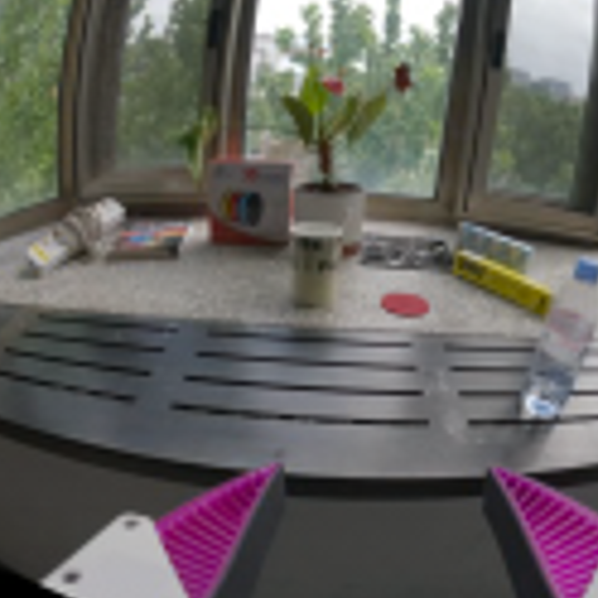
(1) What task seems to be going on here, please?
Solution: Possibly picking up or moving tabletop items
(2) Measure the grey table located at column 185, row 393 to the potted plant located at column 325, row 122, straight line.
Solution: 28.2 inches
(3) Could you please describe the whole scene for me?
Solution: A gripper with bright pink ribbed fingers faces a dark slatted surface and a speckled ledge beneath large windows. Various items sit around the ledge, including a plant in a white pot, a cup, a few boxes and a plastic bottle. Green trees are visible outside.
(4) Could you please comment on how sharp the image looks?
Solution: The image is quite blurry, with little fine detail.
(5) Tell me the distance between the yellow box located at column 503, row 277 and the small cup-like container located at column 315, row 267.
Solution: 15.5 inches
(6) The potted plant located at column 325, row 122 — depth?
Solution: 37.5 inches
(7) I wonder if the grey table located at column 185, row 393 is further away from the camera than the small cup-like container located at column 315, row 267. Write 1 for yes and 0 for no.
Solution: 0
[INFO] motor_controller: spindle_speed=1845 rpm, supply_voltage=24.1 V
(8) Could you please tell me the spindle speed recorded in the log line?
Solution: 1845 rpm
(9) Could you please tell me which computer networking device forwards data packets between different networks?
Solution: A router
